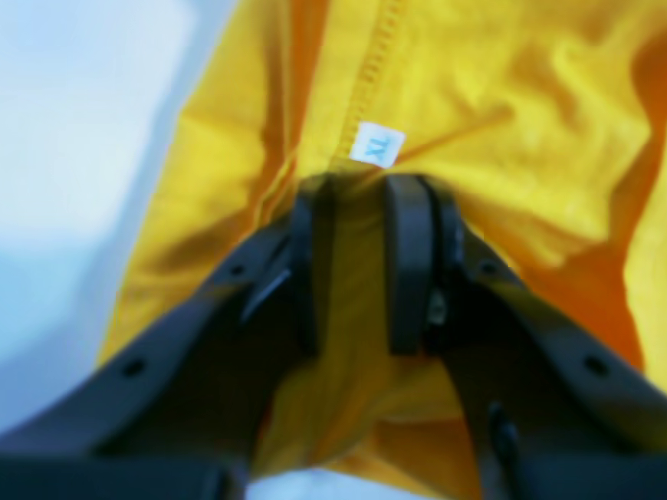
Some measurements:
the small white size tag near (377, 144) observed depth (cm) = 11.0
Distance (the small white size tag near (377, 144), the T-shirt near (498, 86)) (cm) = 4.0
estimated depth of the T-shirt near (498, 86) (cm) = 11.9
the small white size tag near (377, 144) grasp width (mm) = 12
